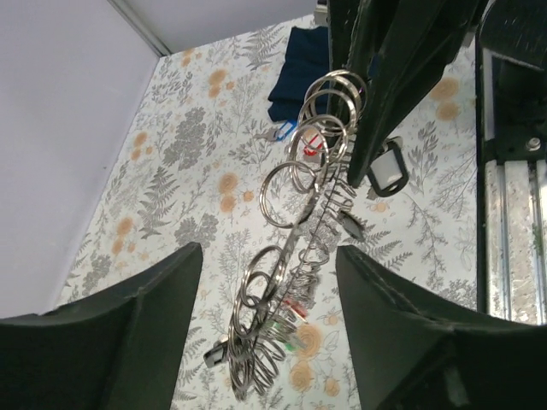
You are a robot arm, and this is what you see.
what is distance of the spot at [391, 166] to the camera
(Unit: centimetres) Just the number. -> 17.5
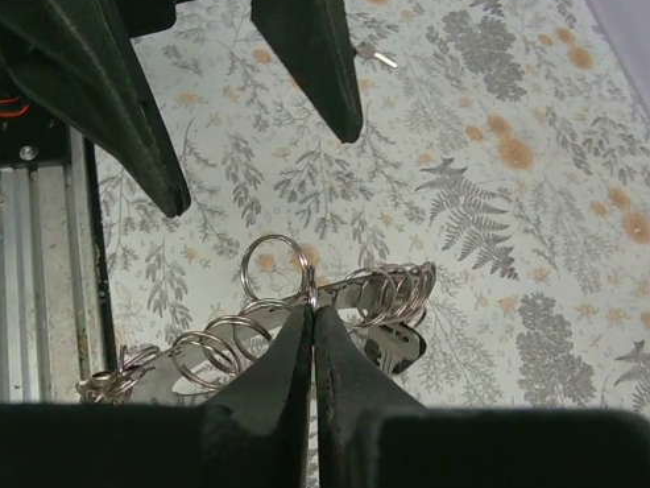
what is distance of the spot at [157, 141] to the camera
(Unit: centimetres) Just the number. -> 13.5
